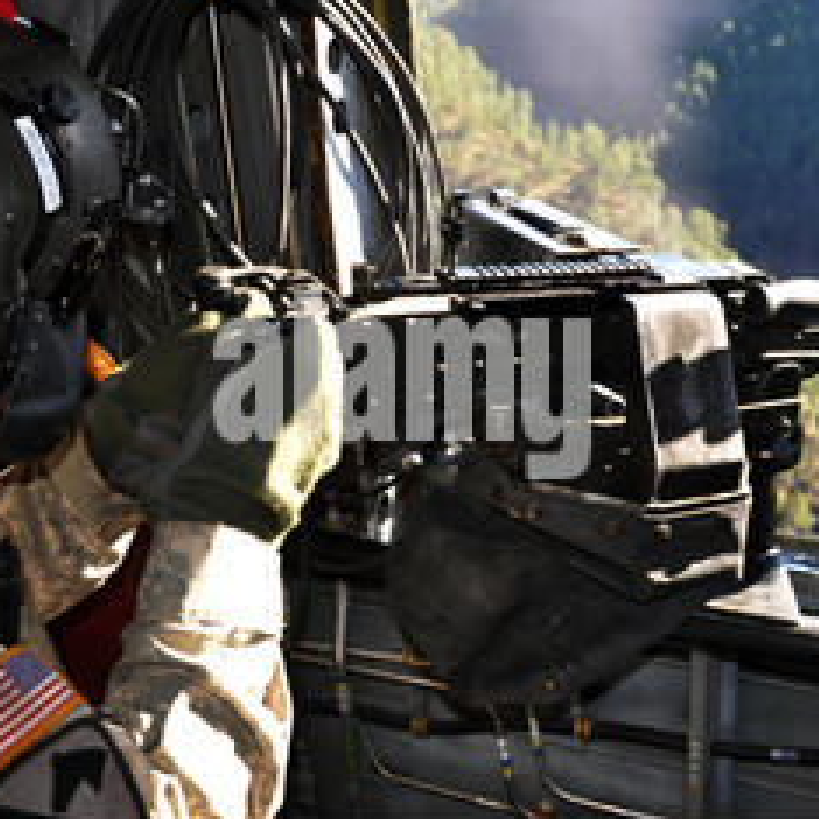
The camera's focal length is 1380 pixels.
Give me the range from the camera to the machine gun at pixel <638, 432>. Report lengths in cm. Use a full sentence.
Judging by eye, the machine gun at pixel <638, 432> is 111.9 cm from the camera.
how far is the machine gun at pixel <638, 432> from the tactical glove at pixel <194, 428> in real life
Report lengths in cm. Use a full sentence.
The segment joining the tactical glove at pixel <194, 428> and the machine gun at pixel <638, 432> has a length of 35.9 cm.
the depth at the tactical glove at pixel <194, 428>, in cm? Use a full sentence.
The tactical glove at pixel <194, 428> lies at roughly 103.3 cm from the camera.
